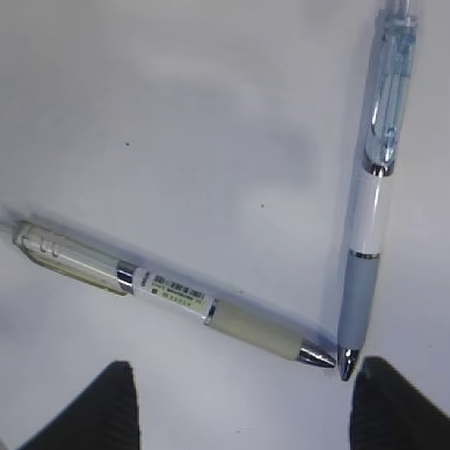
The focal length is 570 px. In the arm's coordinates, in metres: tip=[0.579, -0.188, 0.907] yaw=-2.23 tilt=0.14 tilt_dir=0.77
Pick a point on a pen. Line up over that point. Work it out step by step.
Pen: at (389, 95)
Where the gripper would land: (275, 209)
Error right in the image: about 0.038 m
Error up in the image: about 0.044 m
Image right, in the arm's axes = (cos(yaw), sin(yaw)) = (cos(-2.23), sin(-2.23)) = (-0.612, -0.790)
Image up, in the arm's axes = (-sin(yaw), cos(yaw)) = (0.790, -0.612)
Move = error right * image right + error up * image up = 0.038 * (-0.612, -0.790) + 0.044 * (0.790, -0.612) = (0.012, -0.057) m
New position = tip + move = (0.579, -0.188) + (0.012, -0.057) = (0.591, -0.245) m
Distance to move = sqrt(0.012^2 + (-0.057)^2) = 0.058 m
Lined up to begin with (within 0.02 m)? 0.058 >= 0.02, so no
